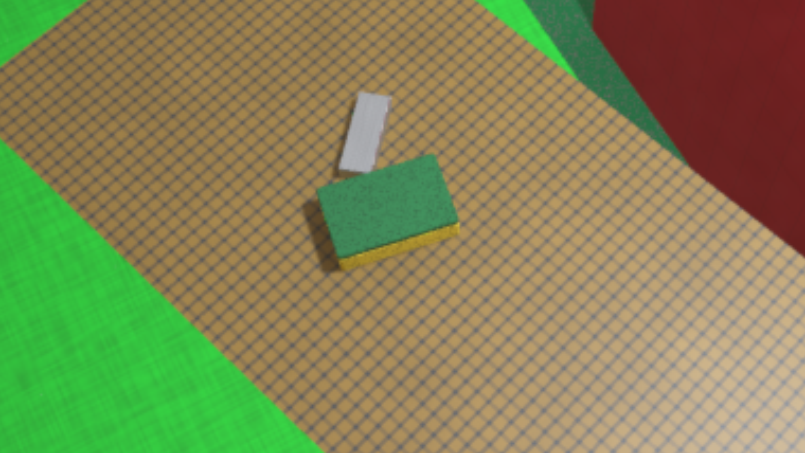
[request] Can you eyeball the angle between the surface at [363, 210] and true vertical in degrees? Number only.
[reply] 90
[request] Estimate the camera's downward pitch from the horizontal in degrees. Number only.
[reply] 64
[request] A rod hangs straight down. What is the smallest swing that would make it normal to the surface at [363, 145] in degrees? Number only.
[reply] 0
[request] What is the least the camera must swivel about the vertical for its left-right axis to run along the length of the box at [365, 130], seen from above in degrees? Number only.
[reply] 78
